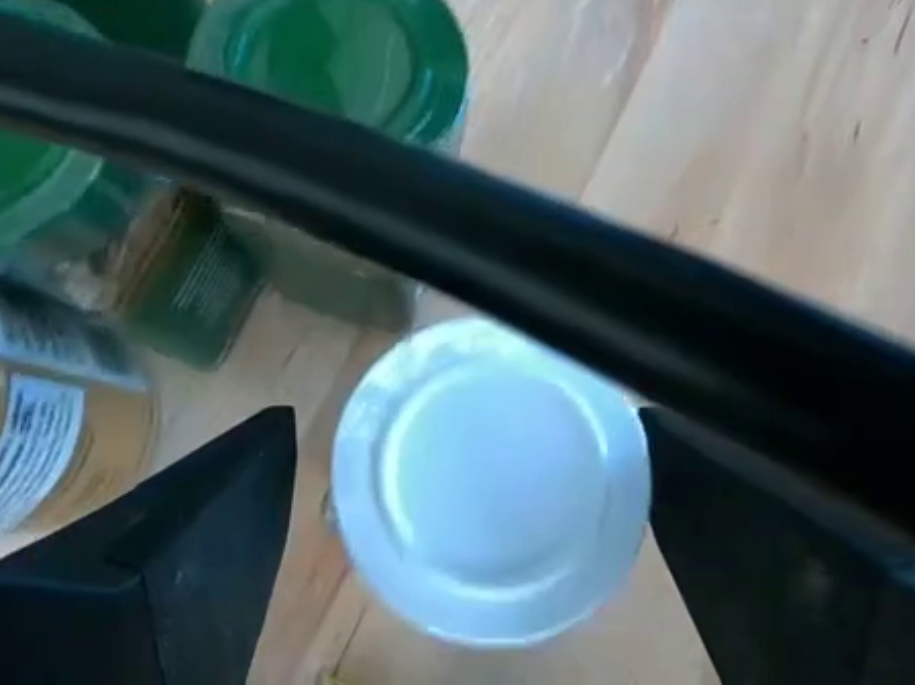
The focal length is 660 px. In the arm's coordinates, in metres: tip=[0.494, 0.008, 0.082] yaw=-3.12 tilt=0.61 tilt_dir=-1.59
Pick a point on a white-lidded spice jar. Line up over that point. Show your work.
White-lidded spice jar: at (492, 476)
Going straight down, the gripper lands at: (471, 434)
Gap right in the picture ≈ 0.000 m
Gap up in the picture ≈ -0.007 m
Picture right, in the arm's axes = (cos(yaw), sin(yaw)) = (cos(-3.12), sin(-3.12)) = (-1.000, -0.022)
Picture up, in the arm's axes = (-sin(yaw), cos(yaw)) = (0.022, -1.000)
Move = gap right × picture right + gap up × picture up = 0.000 × (-1.000, -0.022) + (-0.007) × (0.022, -1.000) = (0.000, 0.007) m
Target = tip + move = (0.494, 0.008) + (0.000, 0.007) = (0.494, 0.015) m
Distance to move = √(0.000² + 0.007²) = 0.007 m
Lined up before moving (within 0.02 m)? 0.007 < 0.02, so yes
